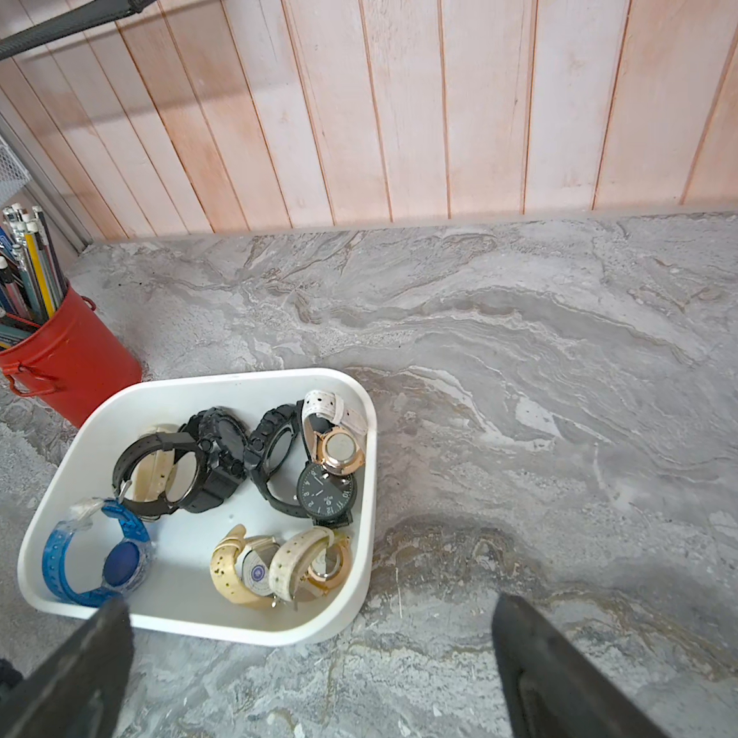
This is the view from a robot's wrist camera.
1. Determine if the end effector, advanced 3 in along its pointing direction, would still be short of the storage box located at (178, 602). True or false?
true
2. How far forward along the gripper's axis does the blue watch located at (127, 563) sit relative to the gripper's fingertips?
0.164 m
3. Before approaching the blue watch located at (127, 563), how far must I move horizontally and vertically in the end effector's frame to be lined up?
left by 0.142 m, down by 0.169 m
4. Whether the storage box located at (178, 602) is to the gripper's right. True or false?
false
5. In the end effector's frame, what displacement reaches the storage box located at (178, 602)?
left by 0.100 m, down by 0.181 m, forward by 0.143 m
